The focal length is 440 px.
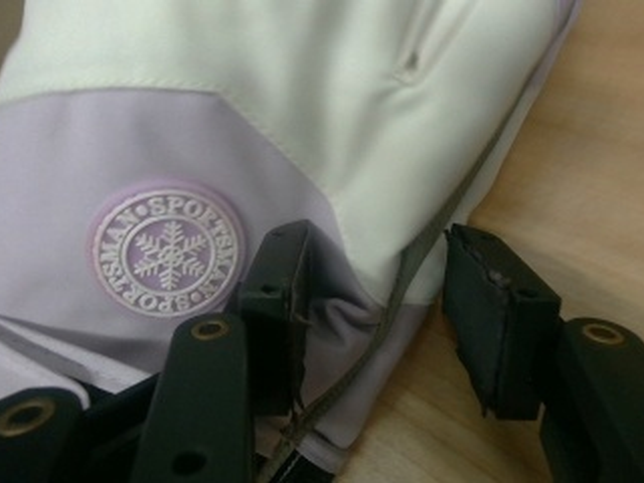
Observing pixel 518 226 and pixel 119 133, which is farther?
pixel 518 226

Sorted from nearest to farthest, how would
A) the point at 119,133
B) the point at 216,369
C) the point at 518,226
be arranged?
the point at 216,369, the point at 119,133, the point at 518,226

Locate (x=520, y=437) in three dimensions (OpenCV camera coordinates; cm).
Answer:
(4.6, 4.5, 9.8)

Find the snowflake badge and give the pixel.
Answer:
(170,248)

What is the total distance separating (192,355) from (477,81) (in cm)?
7.8

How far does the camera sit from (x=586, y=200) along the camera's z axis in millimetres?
110

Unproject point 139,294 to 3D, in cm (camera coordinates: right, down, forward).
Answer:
(-3.9, 1.2, 9.5)

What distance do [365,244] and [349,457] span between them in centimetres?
4.7

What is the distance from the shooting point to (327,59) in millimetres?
98

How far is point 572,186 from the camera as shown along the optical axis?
0.112 m

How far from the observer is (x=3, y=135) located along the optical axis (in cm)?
9.3

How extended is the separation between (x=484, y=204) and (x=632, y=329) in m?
0.044

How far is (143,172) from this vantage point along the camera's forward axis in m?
0.093

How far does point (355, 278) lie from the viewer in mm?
98

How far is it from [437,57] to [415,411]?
0.083m

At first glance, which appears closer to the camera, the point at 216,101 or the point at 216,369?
the point at 216,369

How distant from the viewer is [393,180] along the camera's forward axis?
96 mm

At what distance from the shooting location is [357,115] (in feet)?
0.317
